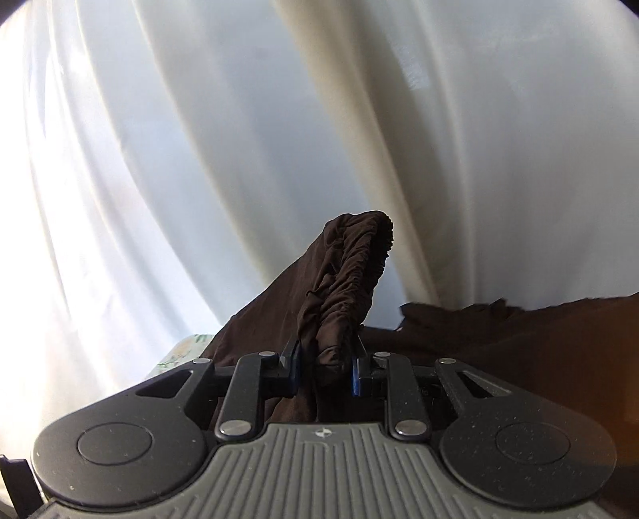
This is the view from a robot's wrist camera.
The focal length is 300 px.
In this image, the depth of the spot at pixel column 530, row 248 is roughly 12.5 in.
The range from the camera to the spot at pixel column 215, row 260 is 20.6 in.
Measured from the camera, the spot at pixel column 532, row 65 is 8.1 in away.
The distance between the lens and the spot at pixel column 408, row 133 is 11.8 in.
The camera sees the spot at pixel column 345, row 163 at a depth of 13.9 in.
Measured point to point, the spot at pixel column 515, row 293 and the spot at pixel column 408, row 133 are 10.2 in apart.
